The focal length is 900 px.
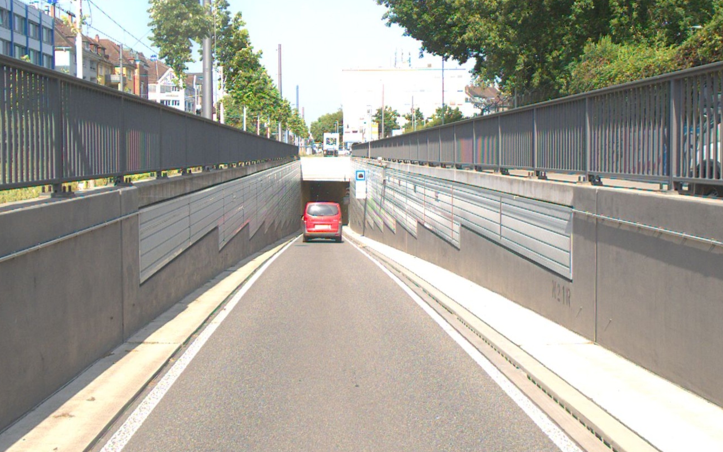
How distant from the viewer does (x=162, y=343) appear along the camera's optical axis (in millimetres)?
9053

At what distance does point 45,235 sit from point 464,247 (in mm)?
12224

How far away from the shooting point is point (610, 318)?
8.99m

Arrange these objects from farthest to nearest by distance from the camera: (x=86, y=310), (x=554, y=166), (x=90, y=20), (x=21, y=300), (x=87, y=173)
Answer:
(x=90, y=20)
(x=554, y=166)
(x=87, y=173)
(x=86, y=310)
(x=21, y=300)

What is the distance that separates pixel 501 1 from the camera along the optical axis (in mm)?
41726

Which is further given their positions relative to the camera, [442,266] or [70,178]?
[442,266]

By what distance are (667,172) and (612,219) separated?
875mm

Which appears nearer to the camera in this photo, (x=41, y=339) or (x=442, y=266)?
(x=41, y=339)

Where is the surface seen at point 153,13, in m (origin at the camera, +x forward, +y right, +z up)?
(23.64, -5.58, 5.42)

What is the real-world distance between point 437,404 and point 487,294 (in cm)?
778

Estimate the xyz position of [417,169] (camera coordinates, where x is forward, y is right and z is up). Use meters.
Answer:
(26.65, 1.65, 1.60)

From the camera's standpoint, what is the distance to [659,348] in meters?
7.73

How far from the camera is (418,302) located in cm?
1377

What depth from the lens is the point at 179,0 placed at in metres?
22.9

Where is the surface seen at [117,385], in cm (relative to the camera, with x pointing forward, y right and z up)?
(699, -190, -119)

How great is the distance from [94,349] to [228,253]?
1180 cm

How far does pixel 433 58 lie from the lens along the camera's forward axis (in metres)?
54.5

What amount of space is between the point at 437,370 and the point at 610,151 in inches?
125

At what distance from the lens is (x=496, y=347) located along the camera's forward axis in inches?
377

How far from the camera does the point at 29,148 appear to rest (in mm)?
6722

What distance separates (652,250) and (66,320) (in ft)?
16.1

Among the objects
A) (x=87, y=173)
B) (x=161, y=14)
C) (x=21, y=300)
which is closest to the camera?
(x=21, y=300)
